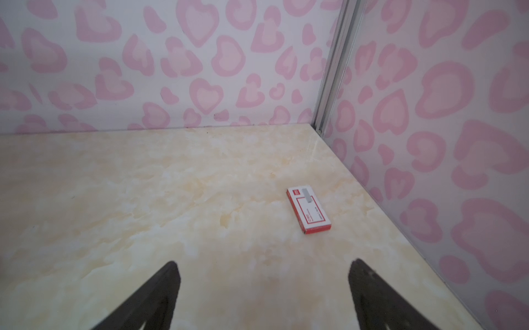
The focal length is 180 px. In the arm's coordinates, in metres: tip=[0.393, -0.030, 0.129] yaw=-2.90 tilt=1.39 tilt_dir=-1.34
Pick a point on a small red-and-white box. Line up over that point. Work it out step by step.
Small red-and-white box: pixel (313, 219)
Where the gripper would land: below the image
Gap right in the image ≈ 0.075 m
Gap up in the image ≈ 0.115 m
Image right, in the arm's axes = (cos(yaw), sin(yaw)) = (cos(-2.90), sin(-2.90)) = (-0.971, -0.239)
Image up, in the arm's axes = (-sin(yaw), cos(yaw)) = (0.239, -0.971)
Move = gap right · image right + gap up · image up = 0.075 · (-0.971, -0.239) + 0.115 · (0.239, -0.971) = (-0.045, -0.130) m
New position = tip + move = (0.393, -0.030) + (-0.045, -0.130) = (0.348, -0.160) m
Distance to move = √((-0.045)² + (-0.130)²) = 0.138 m
Lined up before moving (within 0.02 m)? 0.138 ≥ 0.02, so no
